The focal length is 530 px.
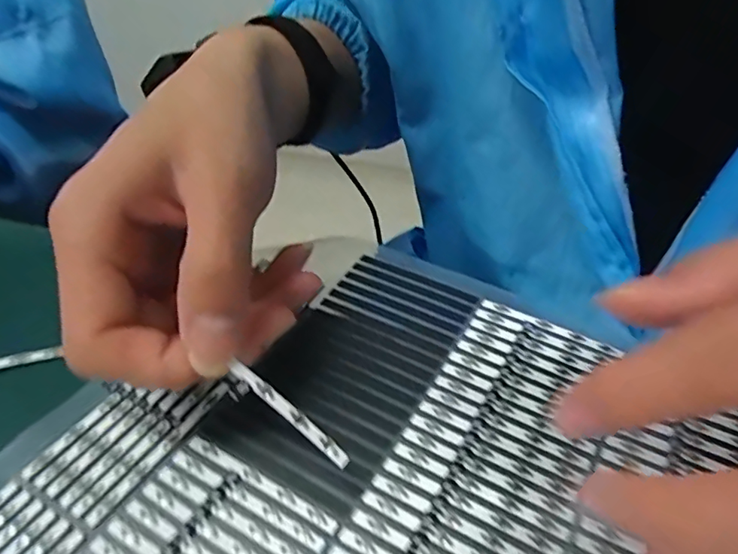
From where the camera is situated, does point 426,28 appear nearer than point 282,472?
No

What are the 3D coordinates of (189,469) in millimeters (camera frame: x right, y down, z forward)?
(-60, 64, 182)

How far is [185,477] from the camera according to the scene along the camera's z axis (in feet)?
0.588

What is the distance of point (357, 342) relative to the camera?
0.223 m

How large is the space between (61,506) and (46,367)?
0.067 metres

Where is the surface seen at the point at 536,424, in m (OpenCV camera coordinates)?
(0.060, 0.053, 0.189)

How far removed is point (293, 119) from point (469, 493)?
204mm

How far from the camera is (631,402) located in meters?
0.123

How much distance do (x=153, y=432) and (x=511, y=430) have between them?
0.127m

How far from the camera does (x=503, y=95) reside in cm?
22.7

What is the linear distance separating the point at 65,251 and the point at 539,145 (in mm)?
184

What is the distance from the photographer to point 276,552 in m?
0.161

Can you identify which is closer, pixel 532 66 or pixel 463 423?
pixel 463 423

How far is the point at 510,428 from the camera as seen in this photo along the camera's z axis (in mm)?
188

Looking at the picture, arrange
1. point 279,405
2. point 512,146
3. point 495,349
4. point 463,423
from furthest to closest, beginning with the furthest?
point 512,146 > point 495,349 > point 463,423 > point 279,405

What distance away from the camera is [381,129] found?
0.383 m

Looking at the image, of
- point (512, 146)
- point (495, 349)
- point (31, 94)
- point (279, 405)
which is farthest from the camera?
point (31, 94)

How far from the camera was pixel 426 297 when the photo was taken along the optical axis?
0.241 meters

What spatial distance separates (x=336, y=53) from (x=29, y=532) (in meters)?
0.289

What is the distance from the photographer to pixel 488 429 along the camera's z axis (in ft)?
0.614

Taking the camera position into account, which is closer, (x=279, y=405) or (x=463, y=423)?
(x=279, y=405)

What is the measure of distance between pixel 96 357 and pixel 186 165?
0.066 metres

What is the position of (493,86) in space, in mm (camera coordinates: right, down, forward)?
(54, -83, 227)
